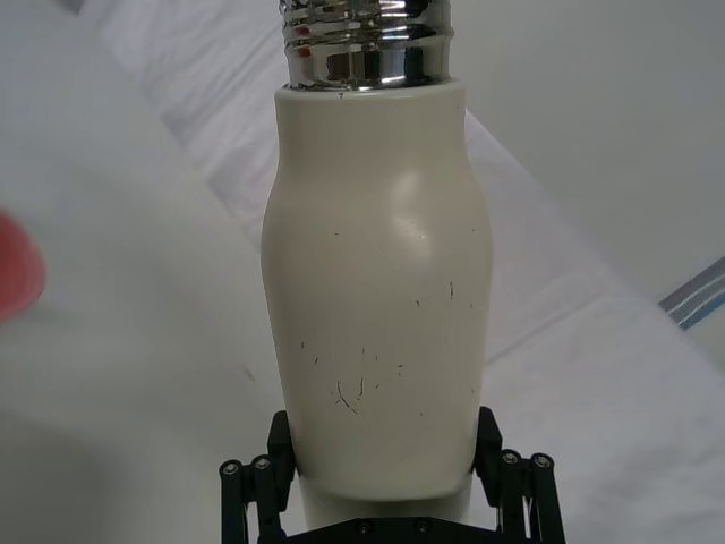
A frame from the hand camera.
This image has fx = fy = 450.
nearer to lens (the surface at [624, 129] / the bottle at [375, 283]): The bottle at [375, 283].
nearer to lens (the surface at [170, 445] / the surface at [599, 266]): The surface at [170, 445].
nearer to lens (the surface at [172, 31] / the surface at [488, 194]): The surface at [488, 194].
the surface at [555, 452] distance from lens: 50 centimetres.
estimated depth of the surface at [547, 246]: 50 centimetres.
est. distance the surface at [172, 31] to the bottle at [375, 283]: 75 centimetres.
